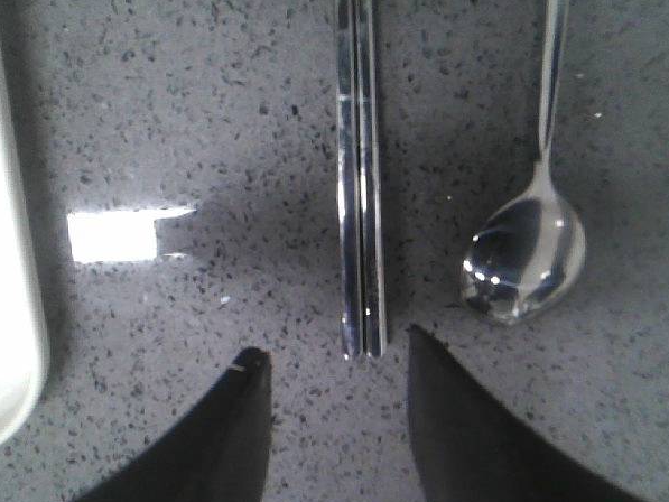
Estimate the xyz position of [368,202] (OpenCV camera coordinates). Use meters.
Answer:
(0.010, -0.015, 0.164)

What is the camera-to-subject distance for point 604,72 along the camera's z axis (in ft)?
0.527

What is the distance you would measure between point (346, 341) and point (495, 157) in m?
0.072

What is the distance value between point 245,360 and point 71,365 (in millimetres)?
93

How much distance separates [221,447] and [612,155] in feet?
0.476

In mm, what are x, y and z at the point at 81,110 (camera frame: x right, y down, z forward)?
(-71, -39, 154)

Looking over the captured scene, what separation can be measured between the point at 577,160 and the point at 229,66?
0.349ft

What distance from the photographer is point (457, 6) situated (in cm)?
15.3

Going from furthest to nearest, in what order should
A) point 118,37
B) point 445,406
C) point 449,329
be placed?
1. point 449,329
2. point 118,37
3. point 445,406

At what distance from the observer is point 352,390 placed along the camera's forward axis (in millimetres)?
181

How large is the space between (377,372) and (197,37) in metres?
0.115

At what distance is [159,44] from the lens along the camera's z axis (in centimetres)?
15.1

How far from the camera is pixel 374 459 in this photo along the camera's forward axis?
18.8 centimetres

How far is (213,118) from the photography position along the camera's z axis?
0.514ft

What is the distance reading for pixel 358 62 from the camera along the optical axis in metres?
0.154

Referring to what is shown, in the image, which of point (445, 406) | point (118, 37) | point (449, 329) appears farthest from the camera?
point (449, 329)

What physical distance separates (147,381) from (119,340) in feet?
0.053

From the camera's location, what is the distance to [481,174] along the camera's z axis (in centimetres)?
16.6

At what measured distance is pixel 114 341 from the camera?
17.2 centimetres

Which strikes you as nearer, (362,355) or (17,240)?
(17,240)

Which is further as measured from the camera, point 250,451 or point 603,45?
point 603,45

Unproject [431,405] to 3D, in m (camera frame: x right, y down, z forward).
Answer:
(0.017, 0.026, 0.096)
